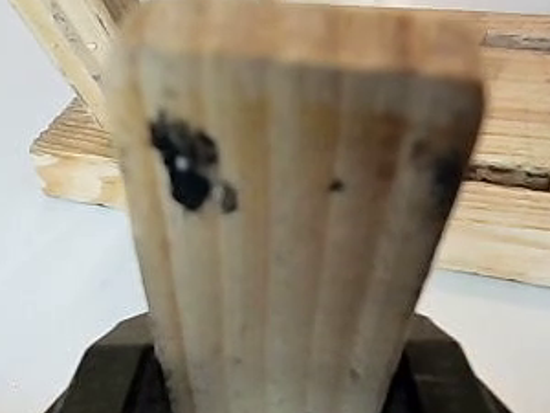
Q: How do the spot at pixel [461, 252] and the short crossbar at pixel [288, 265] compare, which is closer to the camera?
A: short crossbar at pixel [288, 265]
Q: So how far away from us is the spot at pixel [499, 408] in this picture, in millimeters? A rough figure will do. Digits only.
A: 64
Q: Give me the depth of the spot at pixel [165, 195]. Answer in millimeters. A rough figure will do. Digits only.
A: 52
